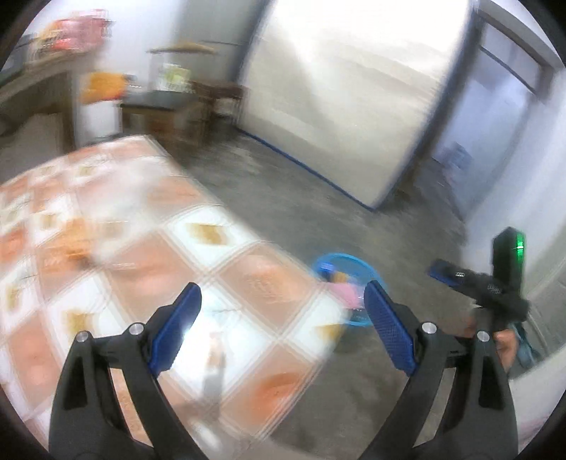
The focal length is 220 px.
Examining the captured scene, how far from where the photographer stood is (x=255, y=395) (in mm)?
145

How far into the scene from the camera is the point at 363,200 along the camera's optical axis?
137.3 centimetres

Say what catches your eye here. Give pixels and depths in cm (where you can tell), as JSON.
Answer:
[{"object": "dark side table", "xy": [156, 103], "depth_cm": 80.4}, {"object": "blurred orange scrap", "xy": [76, 244]}]

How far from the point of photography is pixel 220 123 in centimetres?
176.3

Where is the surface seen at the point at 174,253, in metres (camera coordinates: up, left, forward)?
(-0.031, 0.124, 0.225)

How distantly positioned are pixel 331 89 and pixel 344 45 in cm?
34.8

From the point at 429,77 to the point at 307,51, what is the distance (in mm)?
847

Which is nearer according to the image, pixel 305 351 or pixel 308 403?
pixel 305 351

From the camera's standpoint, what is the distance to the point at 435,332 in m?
0.064

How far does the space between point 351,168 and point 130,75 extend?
206.6 cm

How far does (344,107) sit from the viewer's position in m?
1.196

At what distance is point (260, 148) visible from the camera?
1589mm

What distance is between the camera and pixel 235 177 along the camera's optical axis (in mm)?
1240

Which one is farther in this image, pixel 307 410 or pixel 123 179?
pixel 307 410

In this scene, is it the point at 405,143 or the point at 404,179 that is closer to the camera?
the point at 405,143

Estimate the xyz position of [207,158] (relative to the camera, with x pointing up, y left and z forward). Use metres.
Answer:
(0.444, 0.493, 1.309)

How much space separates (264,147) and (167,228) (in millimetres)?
1520

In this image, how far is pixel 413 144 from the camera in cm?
105.2
